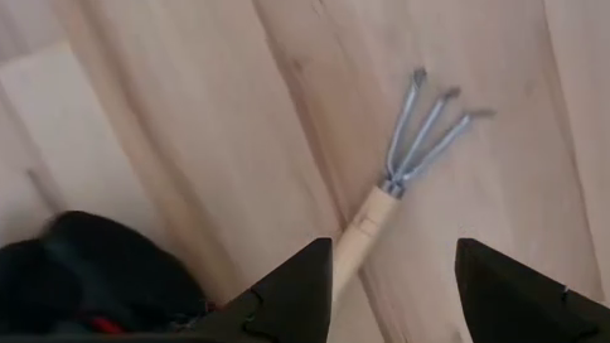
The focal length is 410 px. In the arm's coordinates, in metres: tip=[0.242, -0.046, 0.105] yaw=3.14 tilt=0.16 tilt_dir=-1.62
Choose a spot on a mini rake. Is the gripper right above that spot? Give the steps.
Mini rake: pixel (397, 174)
Spot straight below the gripper: (378, 187)
Error right in the image ≈ 0.010 m
Error up in the image ≈ 0.006 m
Image right, in the arm's axes = (cos(yaw), sin(yaw)) = (cos(3.14), sin(3.14)) = (-1.000, 0.002)
Image up, in the arm's axes = (-sin(yaw), cos(yaw)) = (-0.002, -1.000)
Move = error right * image right + error up * image up = 0.010 * (-1.000, 0.002) + 0.006 * (-0.002, -1.000) = (-0.010, -0.006) m
Target = tip + move = (0.242, -0.046) + (-0.010, -0.006) = (0.232, -0.052) m
Length of the move = sqrt((-0.010)^2 + (-0.006)^2) = 0.012 m
Lined up (within 0.02 m)? 0.012 < 0.02, so yes
